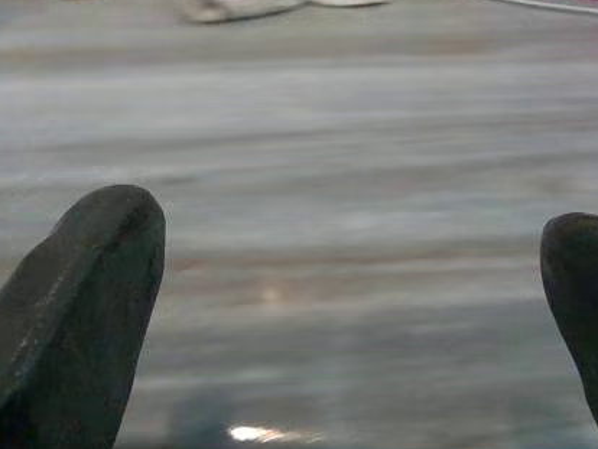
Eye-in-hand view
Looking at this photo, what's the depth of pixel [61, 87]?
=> approx. 288 mm
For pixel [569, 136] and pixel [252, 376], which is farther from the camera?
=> pixel [569, 136]
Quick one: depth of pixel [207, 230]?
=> approx. 194 mm
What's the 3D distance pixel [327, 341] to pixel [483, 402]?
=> approx. 41 mm
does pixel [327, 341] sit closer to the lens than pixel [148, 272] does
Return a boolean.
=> false
